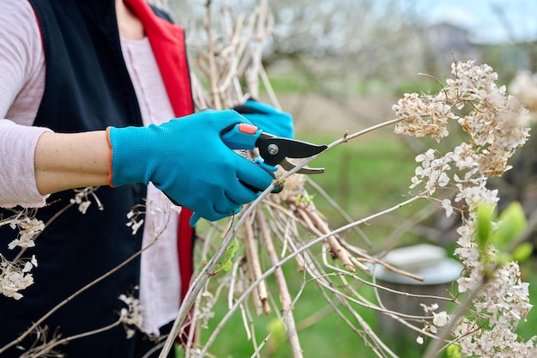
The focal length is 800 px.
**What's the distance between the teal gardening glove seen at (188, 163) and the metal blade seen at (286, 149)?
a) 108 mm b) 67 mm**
a

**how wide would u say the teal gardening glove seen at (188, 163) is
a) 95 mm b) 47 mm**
a

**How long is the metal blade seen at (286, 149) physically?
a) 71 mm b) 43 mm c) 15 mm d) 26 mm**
a

